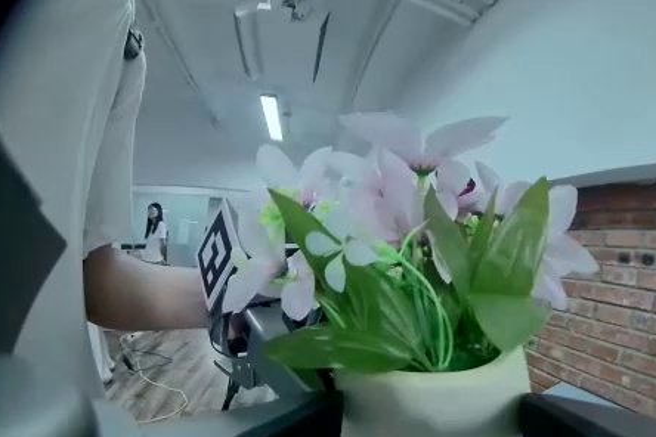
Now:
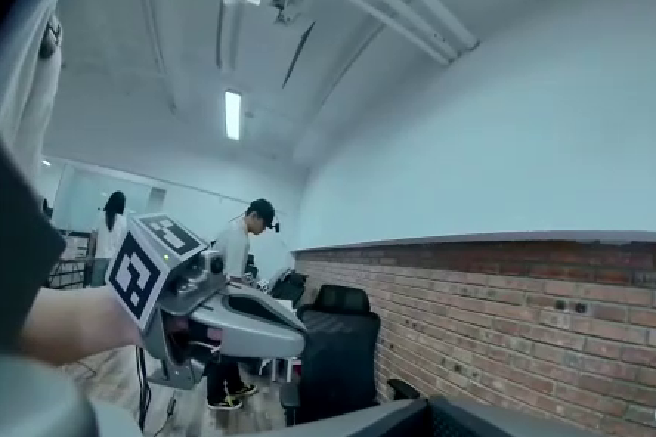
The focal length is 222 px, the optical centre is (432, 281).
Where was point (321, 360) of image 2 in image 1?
hidden
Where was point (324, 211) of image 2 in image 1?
hidden
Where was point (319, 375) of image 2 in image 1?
hidden
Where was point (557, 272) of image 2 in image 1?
[619, 220]
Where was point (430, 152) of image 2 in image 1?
[467, 114]
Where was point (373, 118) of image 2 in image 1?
[407, 95]
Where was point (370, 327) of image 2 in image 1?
hidden
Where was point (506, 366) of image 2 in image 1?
[565, 332]
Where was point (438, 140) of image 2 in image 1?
[473, 101]
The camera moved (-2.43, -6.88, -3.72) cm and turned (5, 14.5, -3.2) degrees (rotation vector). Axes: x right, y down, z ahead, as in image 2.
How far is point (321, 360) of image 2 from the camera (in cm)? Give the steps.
Same point in image 1: hidden, so can't triangulate
Depth ≈ 113.8 cm
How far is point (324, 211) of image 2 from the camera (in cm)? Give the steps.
Same point in image 1: hidden, so can't triangulate
Depth ≈ 241.5 cm
